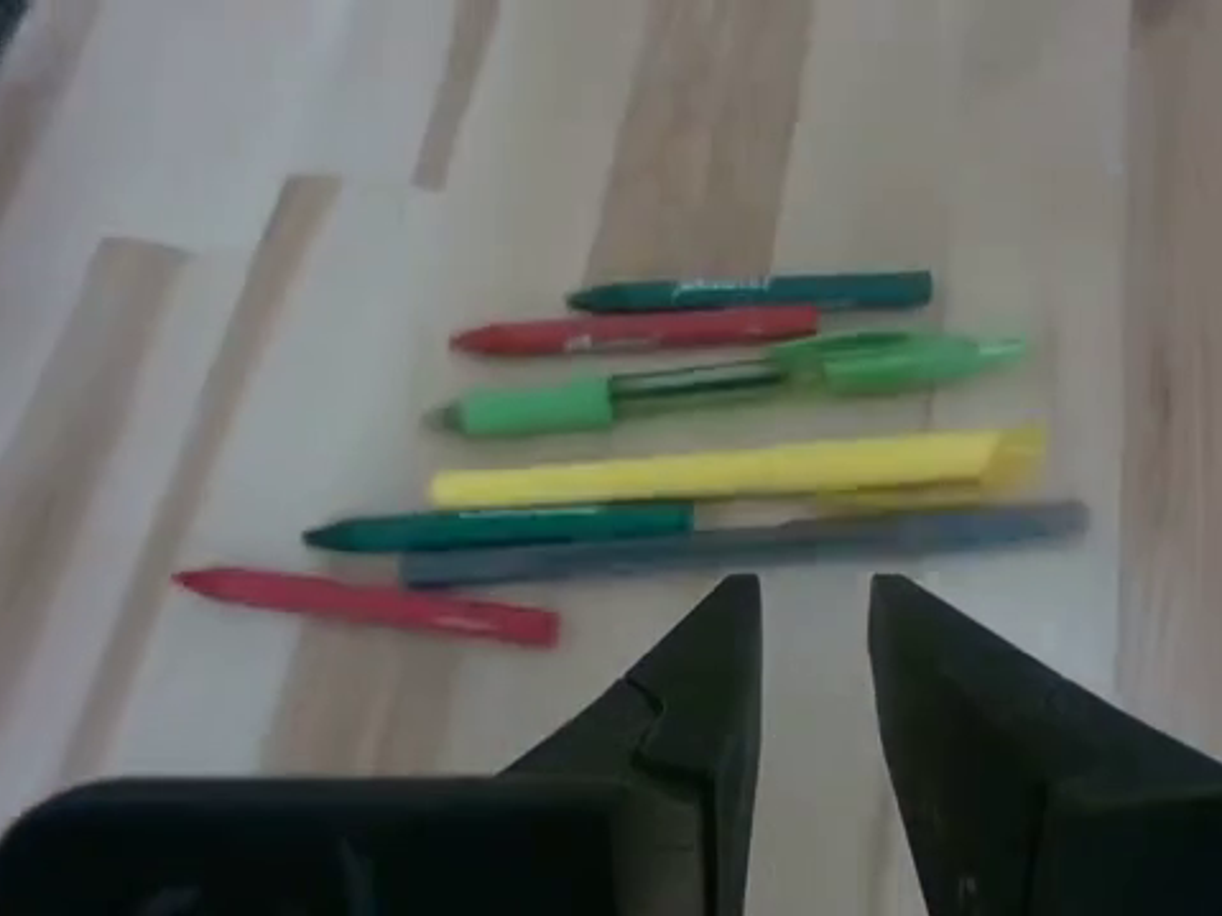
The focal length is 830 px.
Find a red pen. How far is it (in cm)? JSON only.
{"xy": [307, 595], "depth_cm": 18.2}
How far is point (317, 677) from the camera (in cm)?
18.0
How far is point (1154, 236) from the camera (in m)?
0.209
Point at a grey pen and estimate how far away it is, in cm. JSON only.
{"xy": [980, 526], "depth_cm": 18.4}
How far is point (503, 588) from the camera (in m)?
0.185
